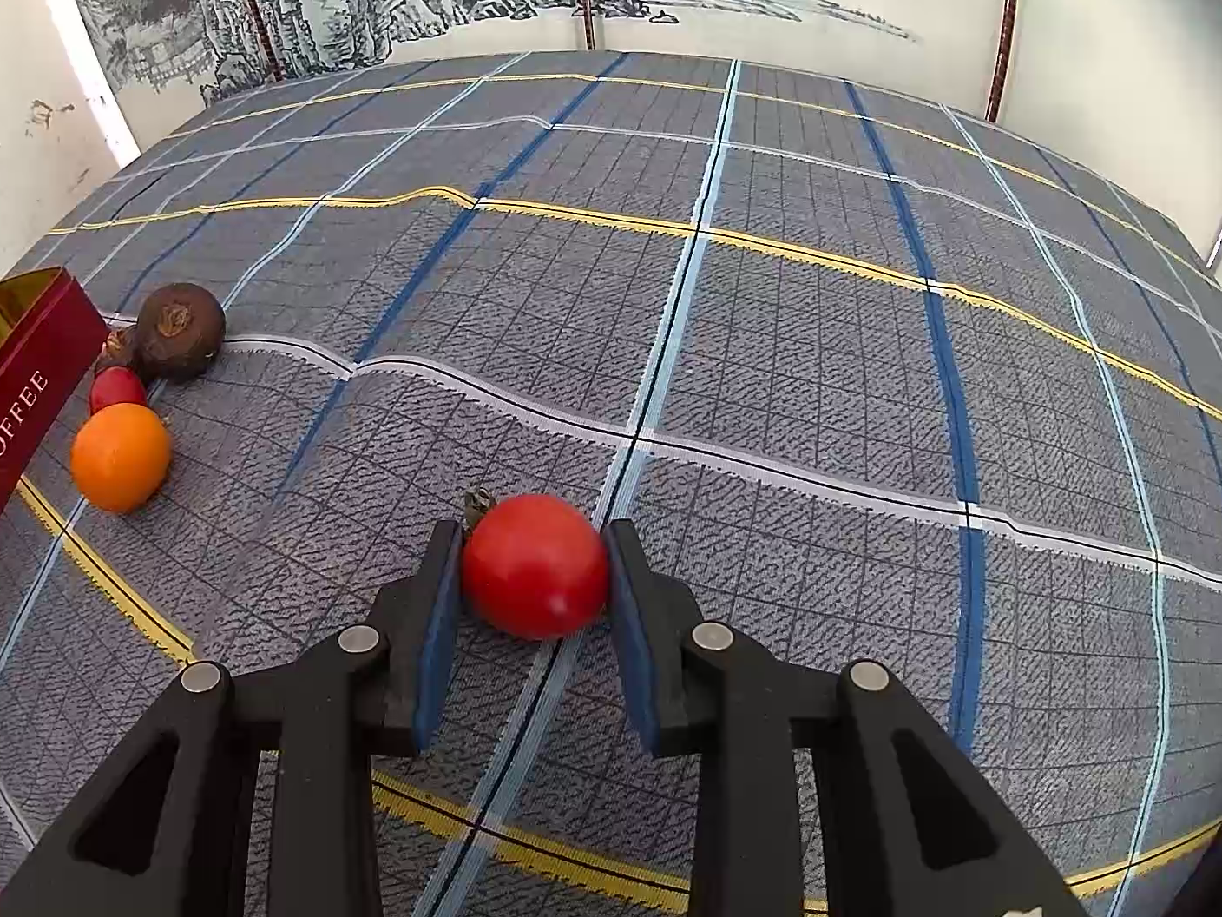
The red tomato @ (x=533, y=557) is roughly three centimetres across.
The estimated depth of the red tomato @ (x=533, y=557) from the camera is ten centimetres.
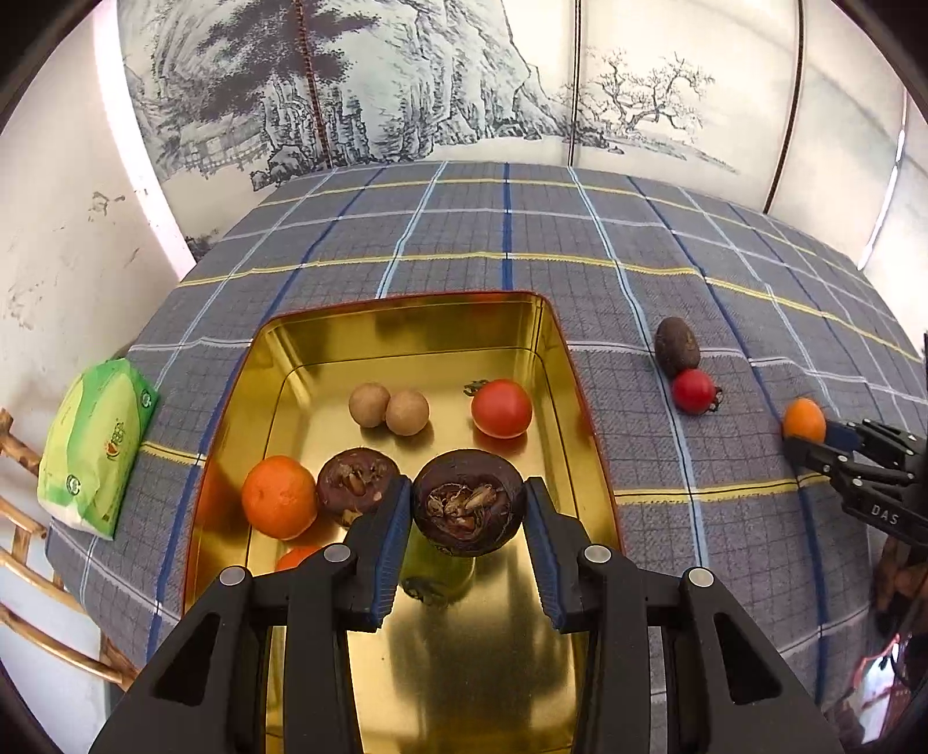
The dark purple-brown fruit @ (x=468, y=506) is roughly four centimetres across.
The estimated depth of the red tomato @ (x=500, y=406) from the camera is eighteen centimetres.
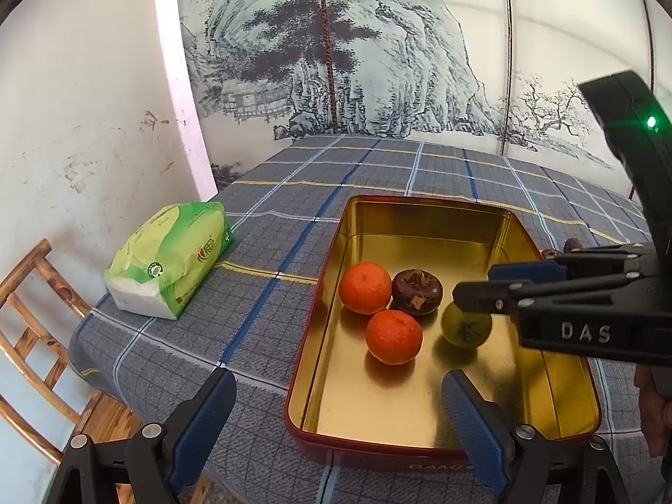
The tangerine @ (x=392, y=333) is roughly four centimetres across.
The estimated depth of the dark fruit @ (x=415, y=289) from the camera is twenty-one centimetres.
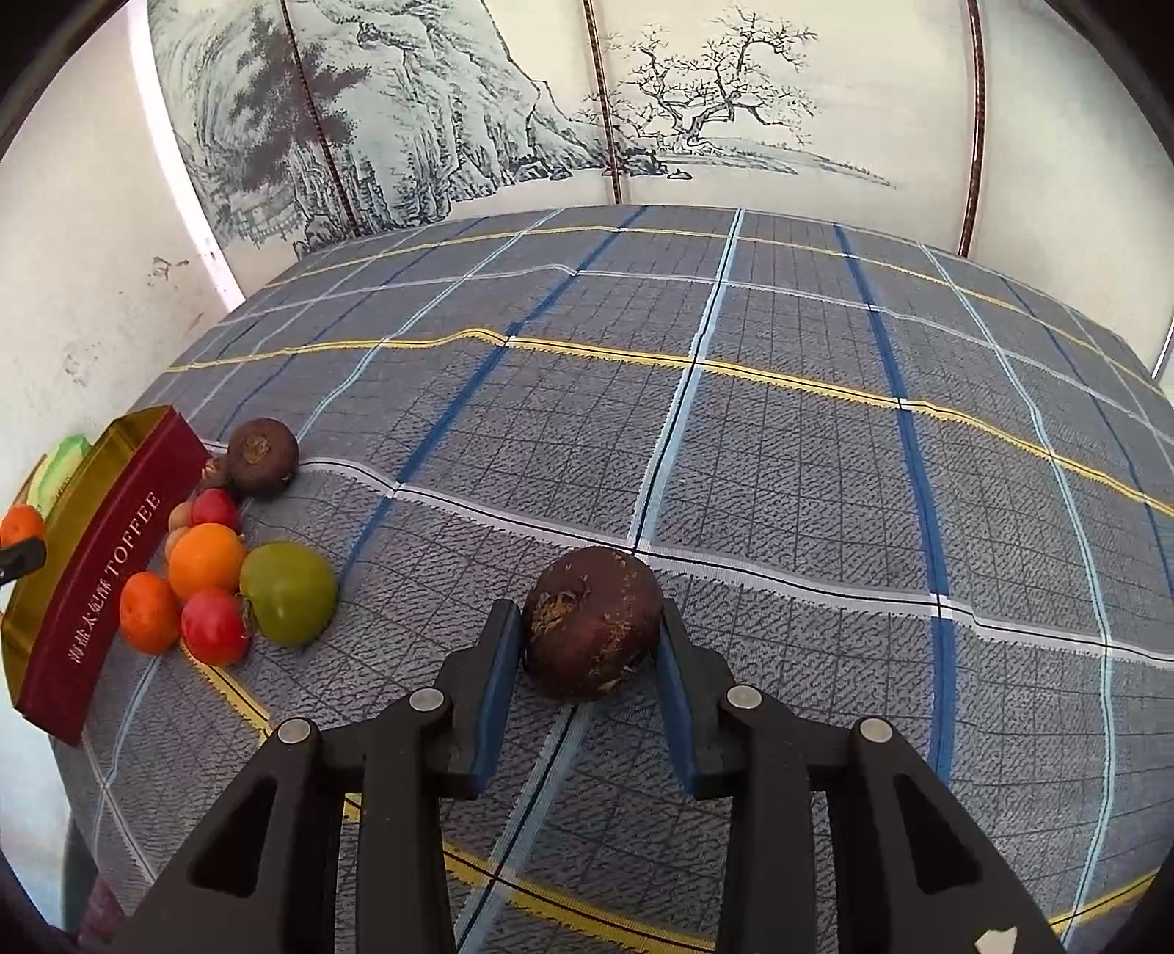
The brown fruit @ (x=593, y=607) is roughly three centimetres across.
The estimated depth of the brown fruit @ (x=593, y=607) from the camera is ten centimetres.
